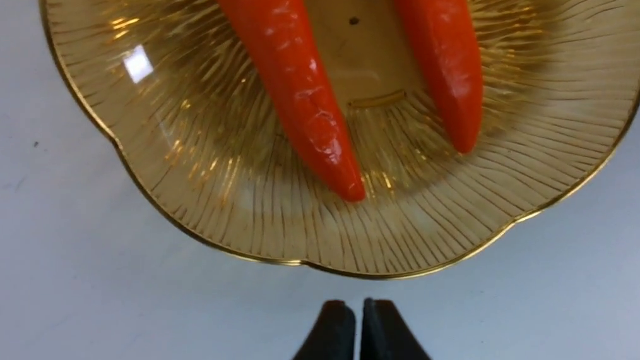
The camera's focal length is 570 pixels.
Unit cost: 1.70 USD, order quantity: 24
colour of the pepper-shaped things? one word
Red
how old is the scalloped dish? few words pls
Can't tell from the photo.
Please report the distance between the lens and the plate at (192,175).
The plate at (192,175) lies at roughly 24.7 cm from the camera.
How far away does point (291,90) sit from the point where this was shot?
Measured from the camera, point (291,90) is 23.5 cm away.
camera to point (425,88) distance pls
Point (425,88) lies at roughly 26.7 cm from the camera.
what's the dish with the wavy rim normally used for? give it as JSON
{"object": "dish", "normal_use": "holding or serving food"}
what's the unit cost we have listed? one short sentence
The unit cost is 1.70 USD.
